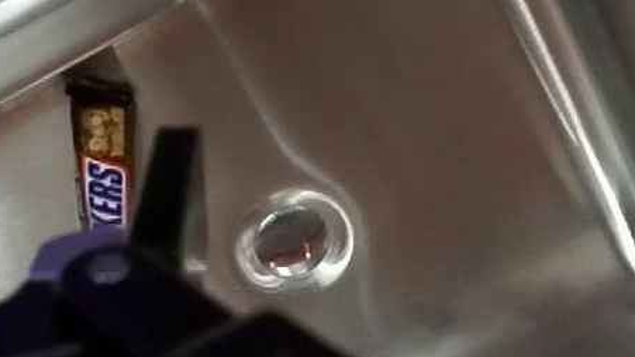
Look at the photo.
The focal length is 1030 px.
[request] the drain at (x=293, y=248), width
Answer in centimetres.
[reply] 6.6 cm
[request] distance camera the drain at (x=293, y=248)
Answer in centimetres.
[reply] 58.3 cm
